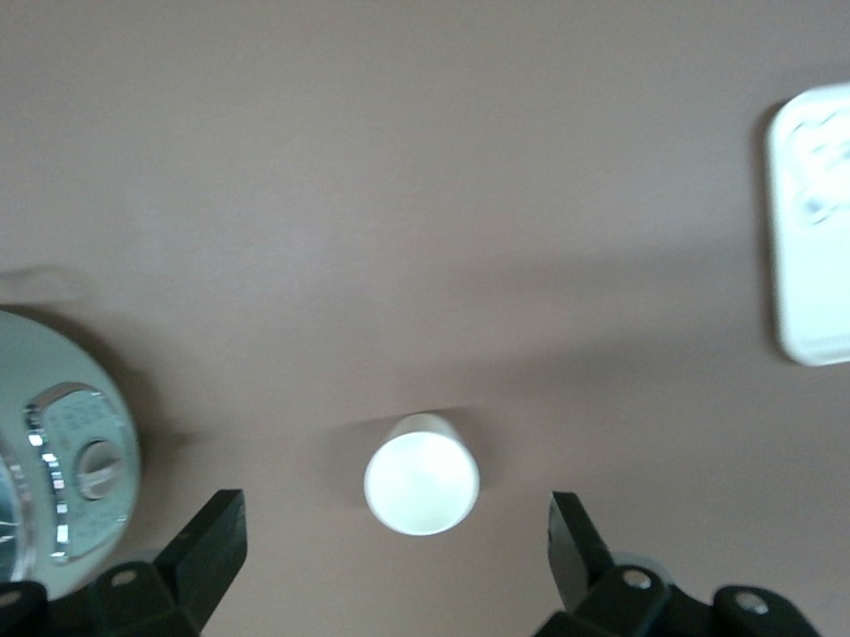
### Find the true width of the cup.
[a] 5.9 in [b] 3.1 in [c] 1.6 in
[b] 3.1 in

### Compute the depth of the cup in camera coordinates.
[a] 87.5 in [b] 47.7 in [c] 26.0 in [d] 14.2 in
[d] 14.2 in

